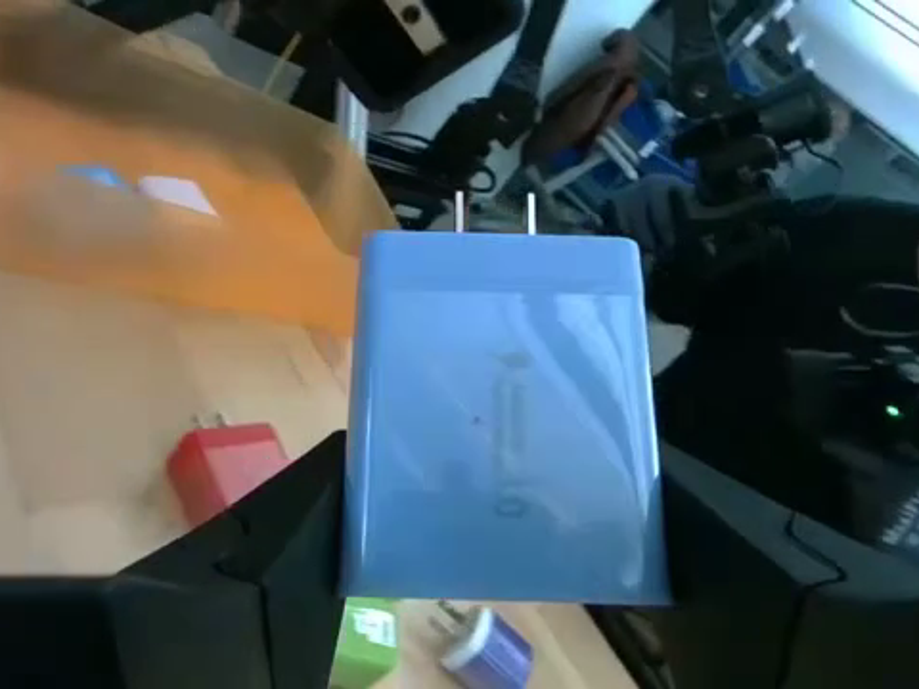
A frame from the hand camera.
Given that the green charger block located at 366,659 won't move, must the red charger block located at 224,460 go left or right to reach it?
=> Right.
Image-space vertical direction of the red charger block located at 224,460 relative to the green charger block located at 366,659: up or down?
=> Up.
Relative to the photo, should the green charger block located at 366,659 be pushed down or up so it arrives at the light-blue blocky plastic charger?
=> Up.
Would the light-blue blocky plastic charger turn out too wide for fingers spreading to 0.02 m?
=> Yes.
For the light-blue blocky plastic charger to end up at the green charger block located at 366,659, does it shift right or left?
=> Left.
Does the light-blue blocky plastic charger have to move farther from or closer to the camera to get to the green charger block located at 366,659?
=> Farther.
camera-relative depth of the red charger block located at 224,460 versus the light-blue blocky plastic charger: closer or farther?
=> Farther.
